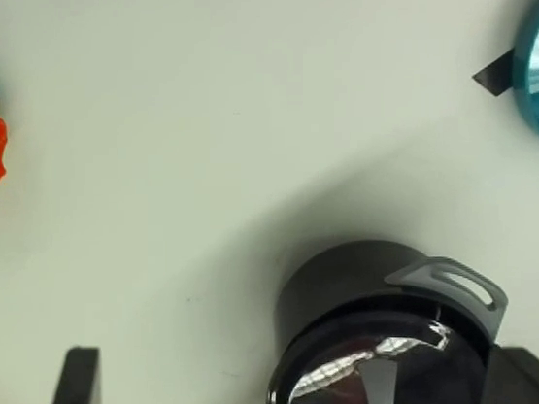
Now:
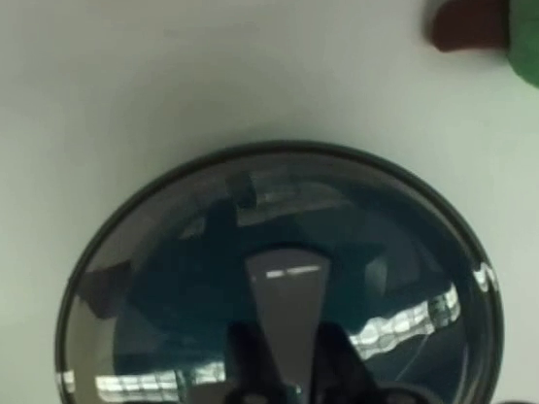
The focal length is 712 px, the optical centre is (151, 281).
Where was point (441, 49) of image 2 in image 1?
out of view
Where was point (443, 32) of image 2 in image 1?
out of view
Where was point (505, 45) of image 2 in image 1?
out of view
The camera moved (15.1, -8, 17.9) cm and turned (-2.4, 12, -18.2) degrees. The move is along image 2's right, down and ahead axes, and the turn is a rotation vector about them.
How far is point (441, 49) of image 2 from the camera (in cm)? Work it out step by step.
In image 1: out of view, so can't triangulate
Depth by eye: about 19.7 cm
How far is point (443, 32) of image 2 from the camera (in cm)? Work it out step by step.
In image 1: out of view, so can't triangulate
Depth by eye: about 19.4 cm
